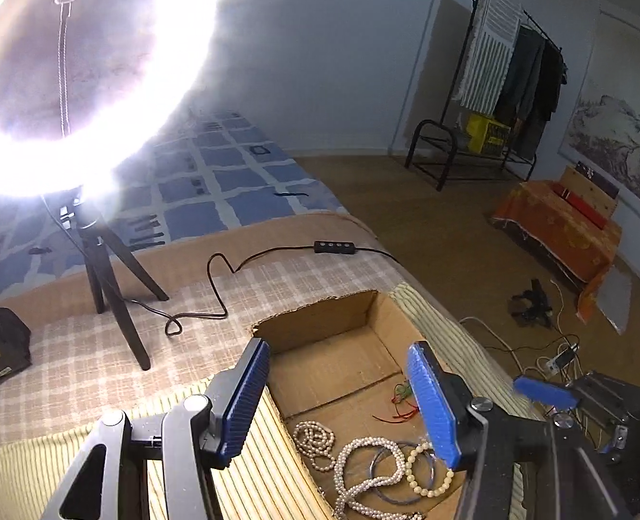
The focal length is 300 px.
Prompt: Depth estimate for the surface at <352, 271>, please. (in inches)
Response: 18.5

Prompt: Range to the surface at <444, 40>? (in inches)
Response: 59.9

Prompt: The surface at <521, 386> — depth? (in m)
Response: 0.178

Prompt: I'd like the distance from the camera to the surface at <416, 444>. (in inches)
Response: 10.0

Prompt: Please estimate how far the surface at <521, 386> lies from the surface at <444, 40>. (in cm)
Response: 224.4

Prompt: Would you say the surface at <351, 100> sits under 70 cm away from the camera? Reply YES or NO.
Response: NO.

